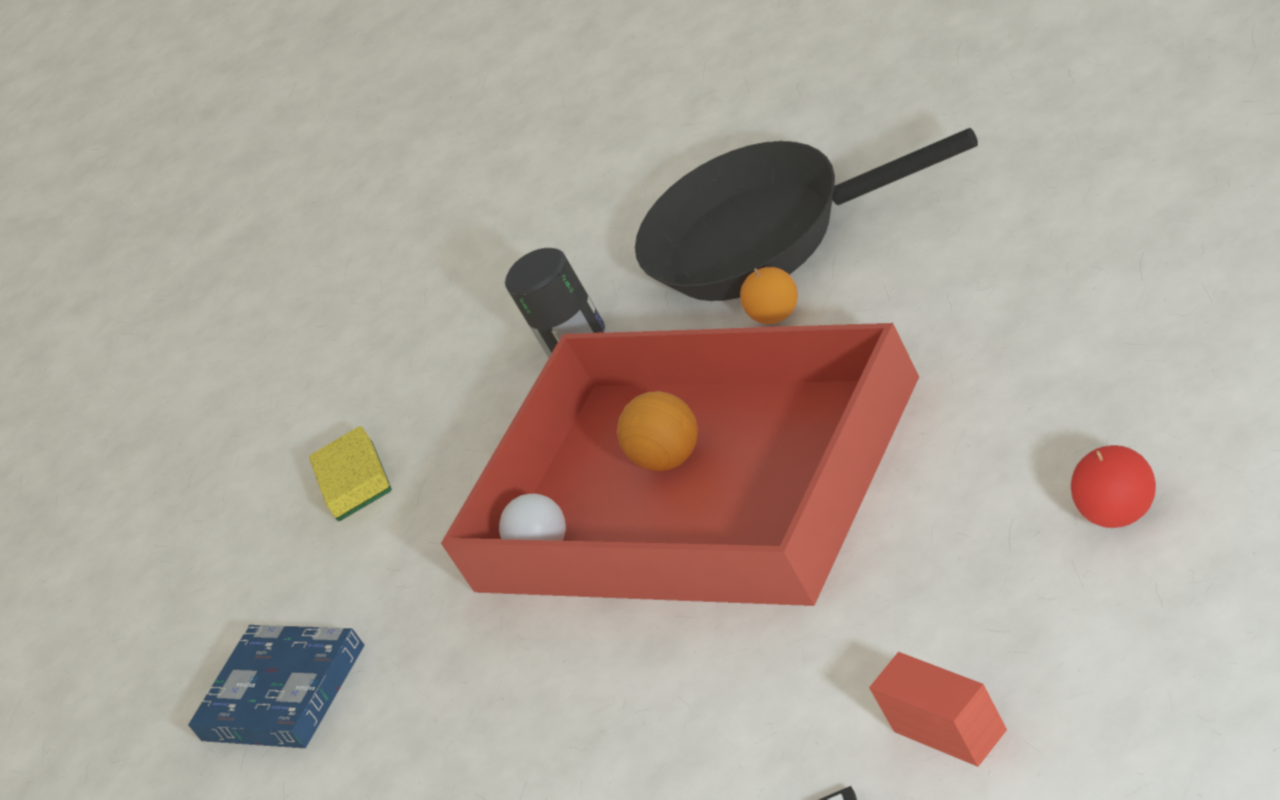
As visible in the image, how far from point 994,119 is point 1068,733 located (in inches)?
35.37

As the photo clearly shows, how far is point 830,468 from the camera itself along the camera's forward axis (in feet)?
7.62

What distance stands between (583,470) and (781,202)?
41.8 centimetres

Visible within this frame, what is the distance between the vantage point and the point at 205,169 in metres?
3.45

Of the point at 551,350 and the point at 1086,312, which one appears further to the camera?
the point at 551,350

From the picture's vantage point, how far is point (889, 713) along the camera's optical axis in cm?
211.5

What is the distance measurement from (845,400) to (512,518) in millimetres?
354

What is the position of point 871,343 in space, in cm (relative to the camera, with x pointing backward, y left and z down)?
(-245.1, -22.9, -5.6)

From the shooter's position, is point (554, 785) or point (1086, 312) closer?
point (554, 785)

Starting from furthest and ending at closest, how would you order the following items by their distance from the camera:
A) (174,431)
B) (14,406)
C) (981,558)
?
1. (14,406)
2. (174,431)
3. (981,558)

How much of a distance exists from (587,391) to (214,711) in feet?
1.71

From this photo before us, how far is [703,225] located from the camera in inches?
111.02

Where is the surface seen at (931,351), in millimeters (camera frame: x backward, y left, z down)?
(-2491, -293, -49)

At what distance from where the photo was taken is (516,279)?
8.867ft

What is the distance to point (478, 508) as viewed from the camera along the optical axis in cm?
251.7

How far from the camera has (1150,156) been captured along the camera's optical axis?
2570 mm

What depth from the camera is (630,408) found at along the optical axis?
8.181 feet

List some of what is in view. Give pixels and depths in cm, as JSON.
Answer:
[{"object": "pan", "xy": [758, 212], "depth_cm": 279.2}, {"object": "sponge", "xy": [349, 473], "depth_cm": 271.8}]
